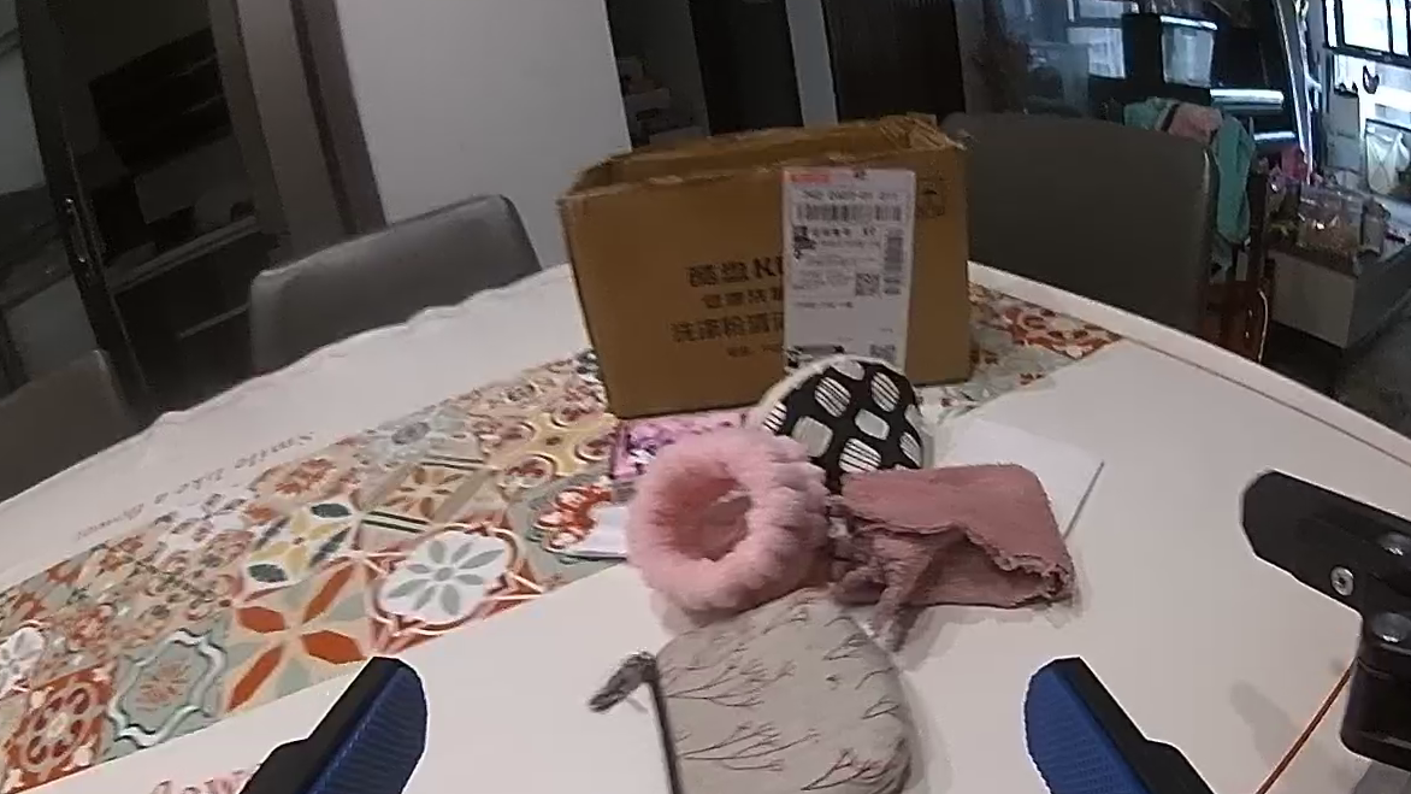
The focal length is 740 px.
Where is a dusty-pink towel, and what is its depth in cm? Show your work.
Pixel: (937, 535)
Edges: (923, 470), (960, 604)
Span in the image = √((960 − 923)² + (604 − 470)²) = 139 px
Physical span ≈ 5.7 cm
Depth = focal length × physical span ÷ span in the image = 740 × 5.7 ÷ 139 = 30.3 cm
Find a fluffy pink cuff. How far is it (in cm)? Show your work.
Pixel: (730, 507)
Edges: (727, 430), (727, 612)
Span in the image = 612 − 430 = 182 px
Physical span ≈ 6.9 cm
Depth = focal length × physical span ÷ span in the image = 740 × 6.9 ÷ 182 = 28.1 cm
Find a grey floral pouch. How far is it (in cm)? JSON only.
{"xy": [783, 719], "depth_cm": 23.4}
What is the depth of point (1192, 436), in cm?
35.9
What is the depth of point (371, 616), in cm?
33.9
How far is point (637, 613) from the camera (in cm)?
31.6
